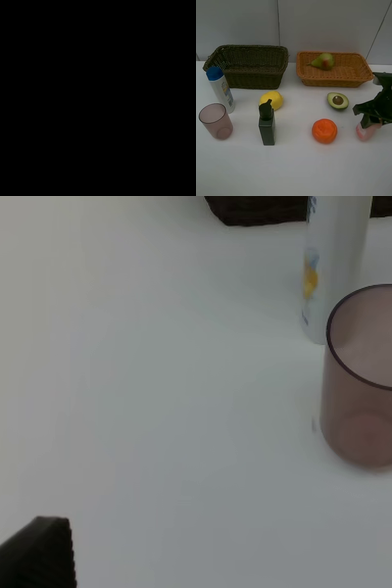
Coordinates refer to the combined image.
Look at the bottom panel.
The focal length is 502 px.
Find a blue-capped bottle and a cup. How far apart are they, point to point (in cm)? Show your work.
Blue-capped bottle: pixel (340, 233), depth ≈ 33.2 cm
Cup: pixel (391, 376), depth ≈ 32.9 cm
Offset across the image ≈ 9.9 cm
Depth offset = 33.2 − 32.9 = 0.3 cm
Distance = √(offset across the image² + depth offset²) = √(9.9² + 0.3²) = 9.9 cm
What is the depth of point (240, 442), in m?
0.361
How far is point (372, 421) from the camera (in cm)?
30.3
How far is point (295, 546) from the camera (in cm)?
32.5
